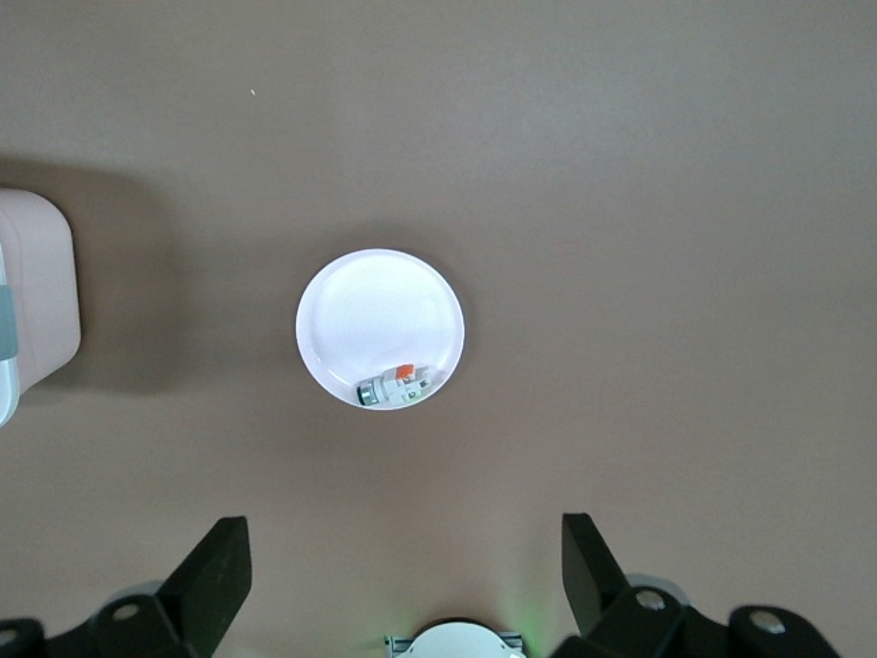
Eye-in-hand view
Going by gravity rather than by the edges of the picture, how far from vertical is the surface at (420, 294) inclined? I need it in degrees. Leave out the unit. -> 86
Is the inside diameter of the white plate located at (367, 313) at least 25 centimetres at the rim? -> nope
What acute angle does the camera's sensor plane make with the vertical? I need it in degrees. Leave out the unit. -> 74
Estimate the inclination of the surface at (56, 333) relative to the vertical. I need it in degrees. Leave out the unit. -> 9
